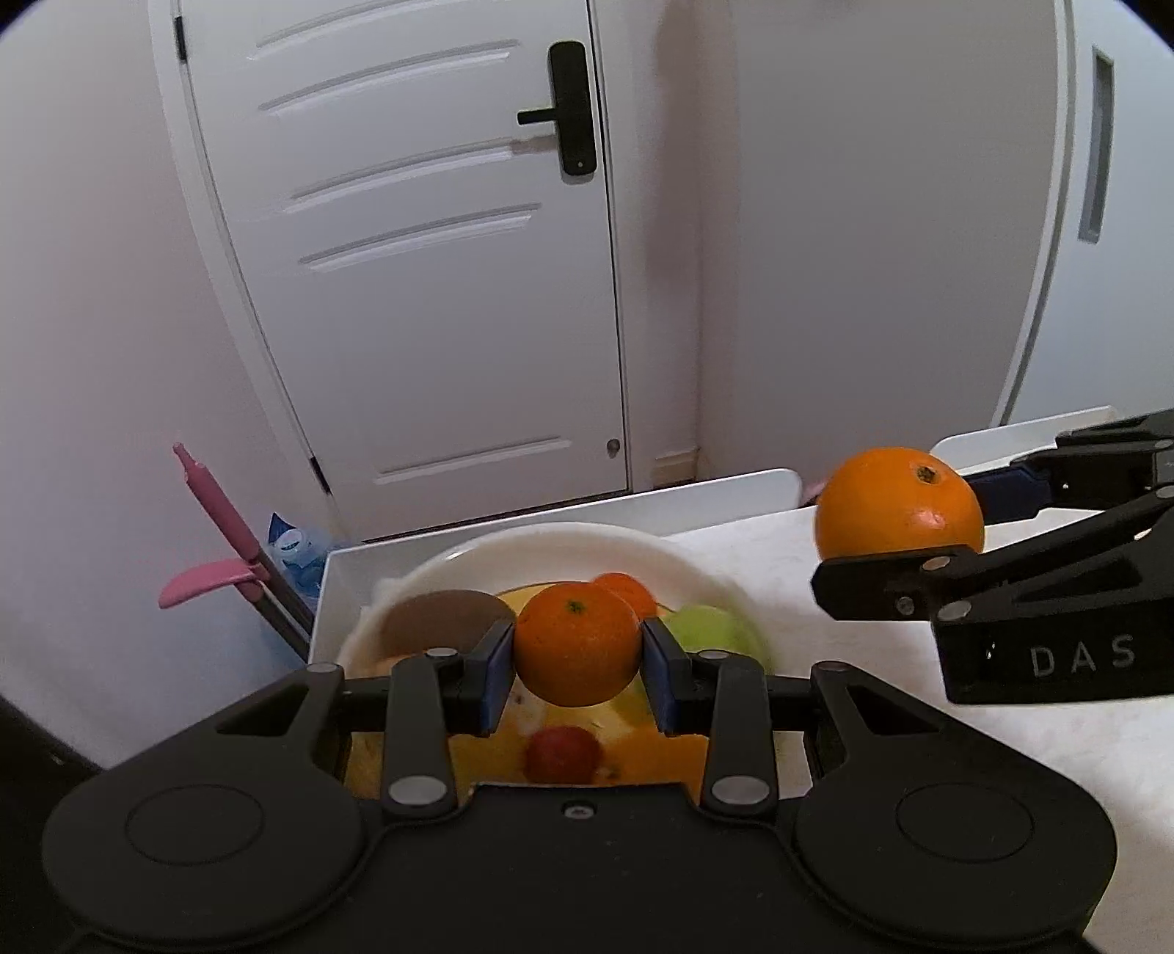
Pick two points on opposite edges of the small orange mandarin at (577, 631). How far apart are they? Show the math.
Real size ~ 3.3 cm
Opposite edges: (576, 581), (579, 707)
Apparent size = sqrt((579 - 576)**2 + (707 - 581)**2) = 126 px
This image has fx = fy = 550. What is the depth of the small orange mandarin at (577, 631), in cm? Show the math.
Depth = focal length * real size / apparent size = 550 * 3.3 / 126 = 14.4 cm
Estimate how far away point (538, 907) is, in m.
0.043
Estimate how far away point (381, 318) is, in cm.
103.7
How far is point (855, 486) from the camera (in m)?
0.147
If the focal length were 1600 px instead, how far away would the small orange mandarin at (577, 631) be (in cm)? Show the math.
Depth = focal length * real size / apparent size = 1600 * 3.3 / 126 = 41.9 cm
